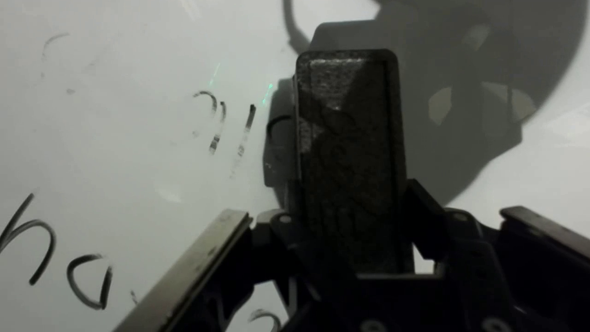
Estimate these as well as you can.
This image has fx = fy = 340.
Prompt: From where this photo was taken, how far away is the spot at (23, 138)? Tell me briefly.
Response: It's 19.2cm away.

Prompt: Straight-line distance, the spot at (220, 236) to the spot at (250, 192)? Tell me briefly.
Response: Just about 8.8cm.

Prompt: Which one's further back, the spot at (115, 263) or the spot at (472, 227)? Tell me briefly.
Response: My answer is the spot at (115, 263).

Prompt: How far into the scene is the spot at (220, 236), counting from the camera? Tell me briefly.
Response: That's 11.0cm.

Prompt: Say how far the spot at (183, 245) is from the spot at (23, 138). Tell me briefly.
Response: 10.9cm or so.

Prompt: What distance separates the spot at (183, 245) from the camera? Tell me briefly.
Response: I'd say 18.9cm.

